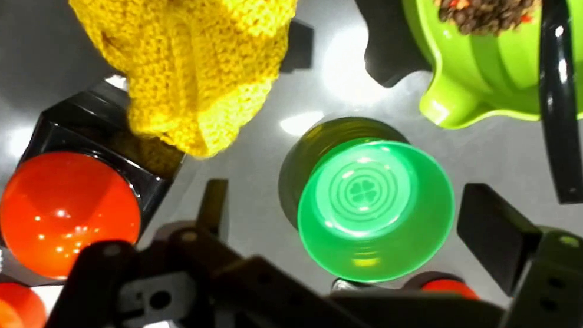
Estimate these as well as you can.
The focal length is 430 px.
From the lime-green bowl at (x=505, y=73), how far is the smaller darker green bowl at (x=373, y=259)?
(A) 32.1 cm
(B) 18.0 cm

(B)

In three-dimensional space, how far apart are pixel (x=279, y=186) and pixel (x=465, y=113)?
(A) 8.6 cm
(B) 15.8 cm
(C) 29.1 cm

(B)

Give the depth of pixel (x=279, y=186) relative to the camera.
(A) 68.3 cm
(B) 37.3 cm
(C) 125.1 cm

(B)

Could you estimate how far pixel (x=16, y=302) is from the camera?
(A) 77.1 cm
(B) 36.8 cm

(B)

distance pixel (x=499, y=45) and pixel (x=463, y=290)
(A) 34.1 cm
(B) 81.7 cm
(C) 52.8 cm
(D) 22.1 cm

(D)

Estimate how far pixel (x=16, y=302) lies from pixel (x=31, y=259) in the physical scene.
(A) 13.9 cm
(B) 6.4 cm

(A)

